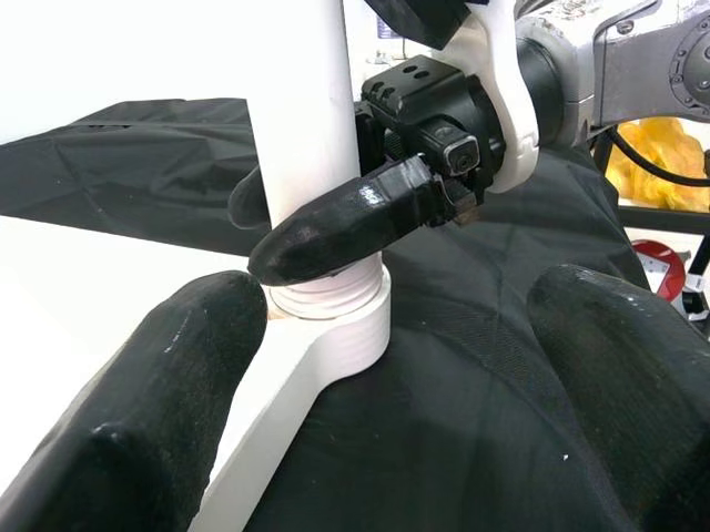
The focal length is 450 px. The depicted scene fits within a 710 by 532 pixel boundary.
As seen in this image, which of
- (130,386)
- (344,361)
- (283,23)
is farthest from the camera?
(344,361)

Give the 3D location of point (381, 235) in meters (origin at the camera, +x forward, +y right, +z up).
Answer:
(0.151, 0.009, 0.011)

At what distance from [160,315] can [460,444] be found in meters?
0.124

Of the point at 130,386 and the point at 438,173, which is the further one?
the point at 438,173

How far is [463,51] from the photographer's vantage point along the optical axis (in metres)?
0.156

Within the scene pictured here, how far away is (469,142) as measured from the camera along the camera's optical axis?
5.81 inches

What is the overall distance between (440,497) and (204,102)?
52.3 centimetres

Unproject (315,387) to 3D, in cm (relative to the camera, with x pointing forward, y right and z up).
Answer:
(18.2, -1.6, -4.8)

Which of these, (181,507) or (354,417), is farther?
(354,417)

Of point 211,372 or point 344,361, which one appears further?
point 344,361

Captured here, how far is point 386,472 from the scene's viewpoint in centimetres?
15.7

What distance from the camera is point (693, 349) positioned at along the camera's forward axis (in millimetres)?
63

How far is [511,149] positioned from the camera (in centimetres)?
15.8

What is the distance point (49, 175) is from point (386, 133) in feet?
1.086

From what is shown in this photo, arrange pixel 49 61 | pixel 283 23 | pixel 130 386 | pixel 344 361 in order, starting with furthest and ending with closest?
pixel 49 61, pixel 344 361, pixel 283 23, pixel 130 386

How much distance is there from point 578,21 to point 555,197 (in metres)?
0.145

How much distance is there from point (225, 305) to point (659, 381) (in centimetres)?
7.0

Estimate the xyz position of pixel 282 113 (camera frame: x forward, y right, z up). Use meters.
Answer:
(0.149, -0.024, 0.052)

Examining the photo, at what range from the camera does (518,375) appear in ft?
0.604

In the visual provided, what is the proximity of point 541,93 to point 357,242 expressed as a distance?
0.095 metres

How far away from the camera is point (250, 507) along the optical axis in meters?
0.147

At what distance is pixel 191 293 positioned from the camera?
8.6 centimetres

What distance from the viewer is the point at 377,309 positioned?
7.32 inches
